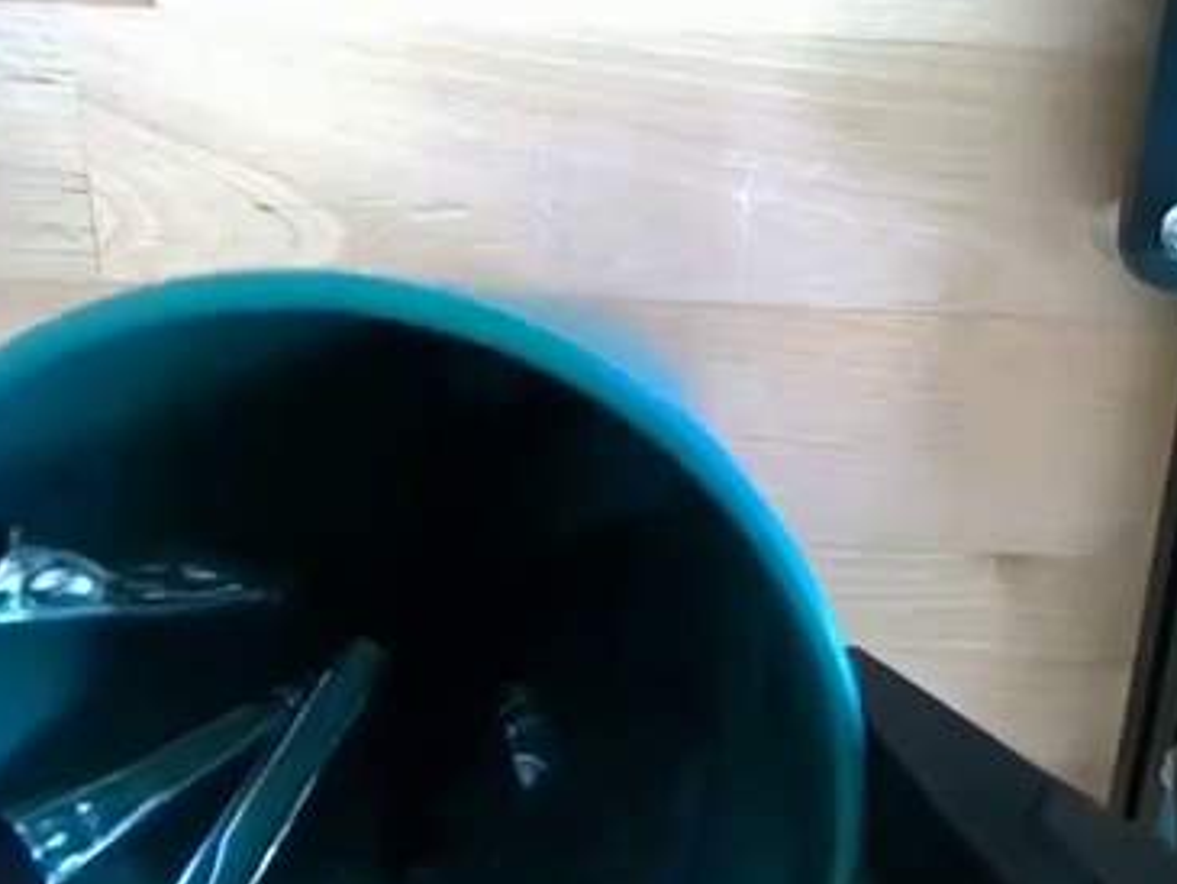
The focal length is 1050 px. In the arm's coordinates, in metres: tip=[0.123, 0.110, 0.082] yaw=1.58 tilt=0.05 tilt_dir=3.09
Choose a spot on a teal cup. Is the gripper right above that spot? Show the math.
Teal cup: pixel (233, 459)
Spot straight below the gripper: (775, 689)
Gap right in the picture ~ -0.061 m
Gap up in the picture ~ 0.020 m
Picture right, in the arm's axes = (cos(yaw), sin(yaw)) = (cos(1.58), sin(1.58)) = (-0.009, 1.000)
Picture up, in the arm's axes = (-sin(yaw), cos(yaw)) = (-1.000, -0.009)
Move = gap right * picture right + gap up * picture up = -0.061 * (-0.009, 1.000) + 0.020 * (-1.000, -0.009) = (-0.019, -0.061) m
New position = tip + move = (0.123, 0.110) + (-0.019, -0.061) = (0.104, 0.049) m
Distance to move = sqrt((-0.019)**2 + (-0.061)**2) = 0.064 m
Lined up (within 0.02 m)? 0.064 >= 0.02, so no
